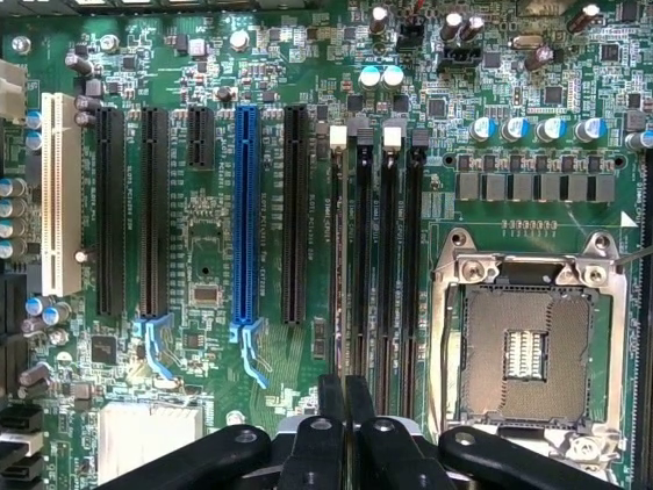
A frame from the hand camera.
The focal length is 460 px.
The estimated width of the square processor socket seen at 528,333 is 4.9 cm.
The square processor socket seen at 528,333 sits 18.6 cm from the camera.
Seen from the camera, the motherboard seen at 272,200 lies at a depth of 19.7 cm.
